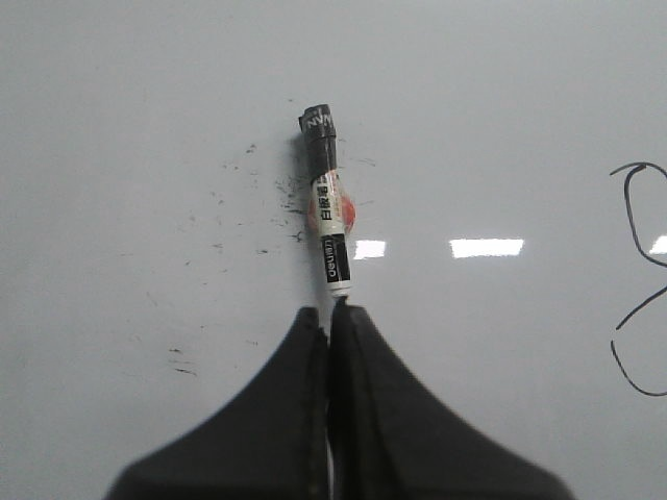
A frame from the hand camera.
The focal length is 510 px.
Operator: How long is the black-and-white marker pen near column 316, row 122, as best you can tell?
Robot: 11.5 cm
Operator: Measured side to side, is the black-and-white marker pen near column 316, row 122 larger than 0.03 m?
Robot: nope
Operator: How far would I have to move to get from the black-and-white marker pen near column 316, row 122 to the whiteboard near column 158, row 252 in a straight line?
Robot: 12.9 cm
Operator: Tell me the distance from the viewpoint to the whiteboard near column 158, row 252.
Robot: 32.5 cm
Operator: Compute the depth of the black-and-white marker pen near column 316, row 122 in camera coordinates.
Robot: 30.8 cm
